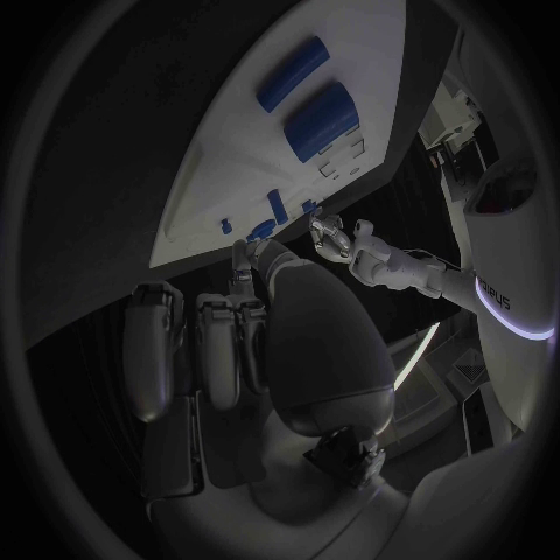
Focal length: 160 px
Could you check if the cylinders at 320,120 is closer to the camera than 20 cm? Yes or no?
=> Yes.
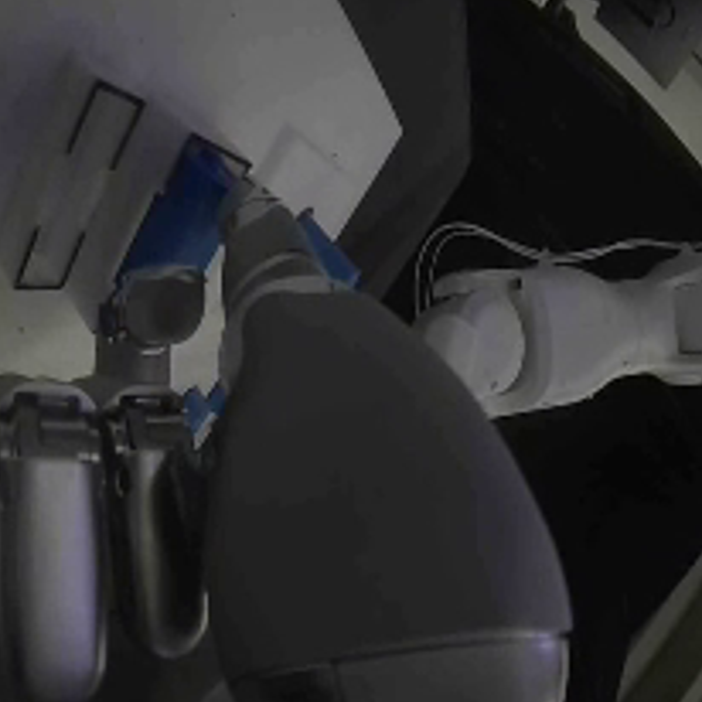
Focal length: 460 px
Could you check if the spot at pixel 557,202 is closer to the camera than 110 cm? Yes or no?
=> No.
